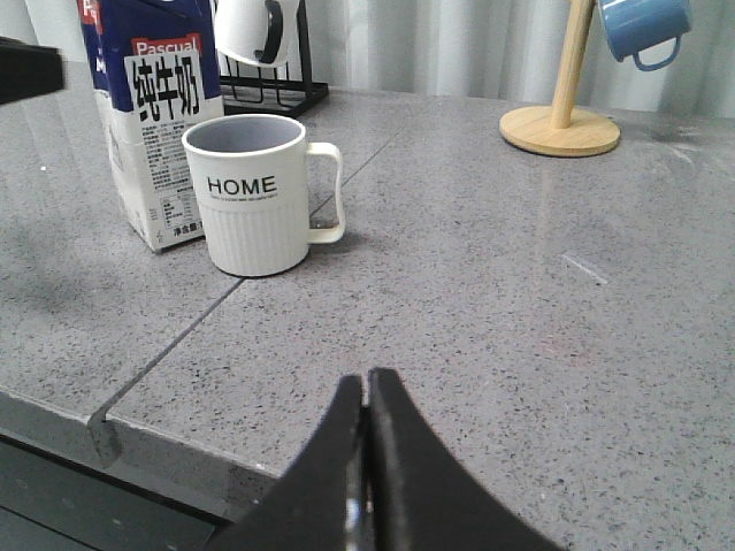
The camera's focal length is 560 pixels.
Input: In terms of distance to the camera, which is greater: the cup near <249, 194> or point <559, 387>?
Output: the cup near <249, 194>
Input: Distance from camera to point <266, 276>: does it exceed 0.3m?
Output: yes
